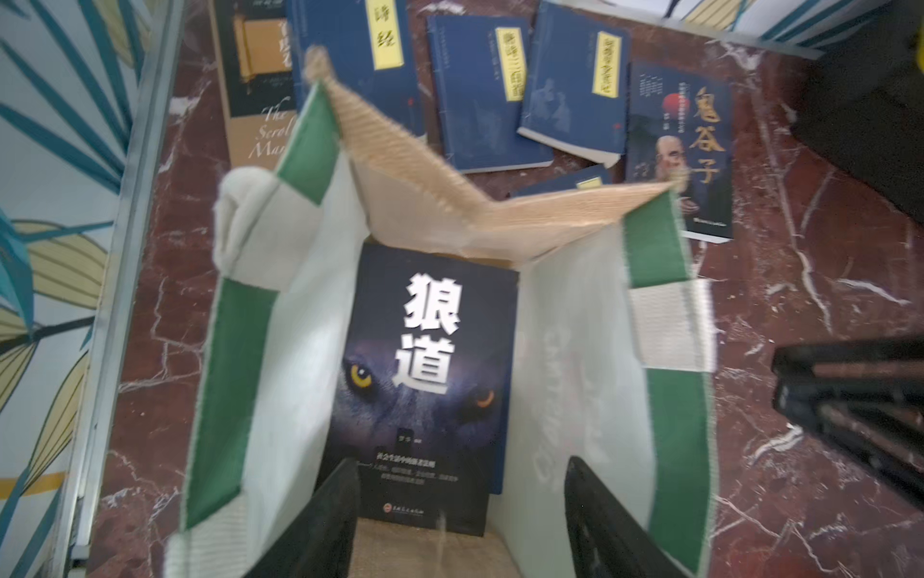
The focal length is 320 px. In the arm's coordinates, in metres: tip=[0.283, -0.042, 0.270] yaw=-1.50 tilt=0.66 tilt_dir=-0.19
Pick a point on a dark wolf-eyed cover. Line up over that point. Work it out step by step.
Dark wolf-eyed cover: pixel (425, 360)
Spot straight below the gripper: (417, 387)
Gap right in the picture ≈ 0.007 m
Gap up in the picture ≈ 0.022 m
Picture right, in the arm's axes = (cos(yaw), sin(yaw)) = (cos(-1.50), sin(-1.50)) = (0.071, -0.997)
Picture up, in the arm's axes = (-sin(yaw), cos(yaw)) = (0.997, 0.071)
Move = gap right × picture right + gap up × picture up = 0.007 × (0.071, -0.997) + 0.022 × (0.997, 0.071) = (0.022, -0.005) m
Goal = tip + move = (0.283, -0.042) + (0.022, -0.005) = (0.305, -0.047) m
Distance to move = √(0.022² + (-0.005)²) = 0.023 m
Lined up before the move (within 0.02 m)? 0.023 ≥ 0.02, so no
